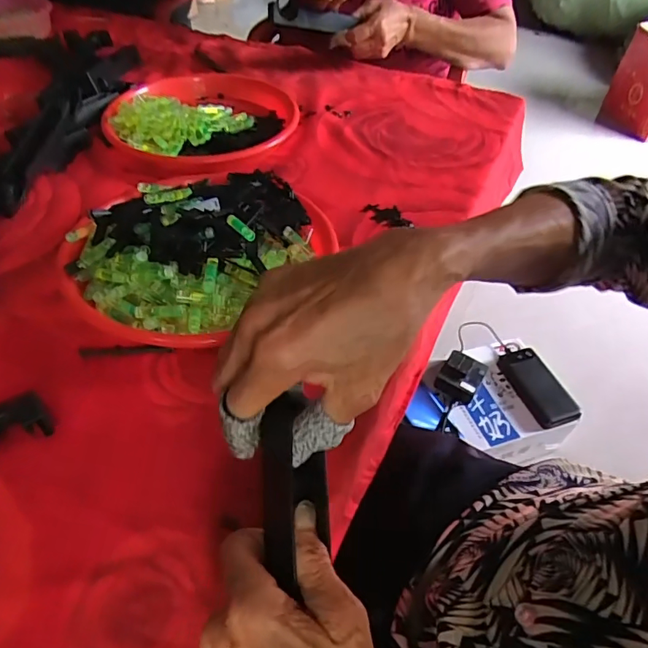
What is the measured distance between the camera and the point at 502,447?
0.828 m

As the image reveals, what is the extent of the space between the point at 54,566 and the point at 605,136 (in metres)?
2.350

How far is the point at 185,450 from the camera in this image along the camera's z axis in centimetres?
36.2

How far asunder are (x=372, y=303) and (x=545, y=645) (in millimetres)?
189

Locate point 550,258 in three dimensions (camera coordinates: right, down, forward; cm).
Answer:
(14.3, -4.1, 30.7)

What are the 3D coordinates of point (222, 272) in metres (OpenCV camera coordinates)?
(-0.090, -0.046, 0.433)

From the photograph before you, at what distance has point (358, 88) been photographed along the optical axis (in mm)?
792

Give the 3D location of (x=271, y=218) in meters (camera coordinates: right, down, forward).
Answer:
(-0.053, -0.106, 0.492)

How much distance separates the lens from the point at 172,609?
290 mm

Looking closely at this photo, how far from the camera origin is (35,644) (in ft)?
0.914

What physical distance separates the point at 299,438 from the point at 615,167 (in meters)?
2.257

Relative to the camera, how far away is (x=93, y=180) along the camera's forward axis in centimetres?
59.2

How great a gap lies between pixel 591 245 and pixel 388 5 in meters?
0.675

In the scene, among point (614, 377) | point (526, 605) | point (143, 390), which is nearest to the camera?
point (526, 605)

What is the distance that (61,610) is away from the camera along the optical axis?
0.289m

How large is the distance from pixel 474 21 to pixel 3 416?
3.159 feet

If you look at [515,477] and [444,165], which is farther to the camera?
[444,165]

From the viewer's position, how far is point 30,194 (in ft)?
1.825

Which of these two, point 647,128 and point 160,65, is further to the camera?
point 647,128

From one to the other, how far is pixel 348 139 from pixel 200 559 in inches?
22.09

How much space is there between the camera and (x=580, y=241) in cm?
30.7

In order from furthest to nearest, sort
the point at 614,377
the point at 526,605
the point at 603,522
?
the point at 614,377
the point at 603,522
the point at 526,605

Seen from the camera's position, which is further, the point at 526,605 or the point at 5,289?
the point at 5,289
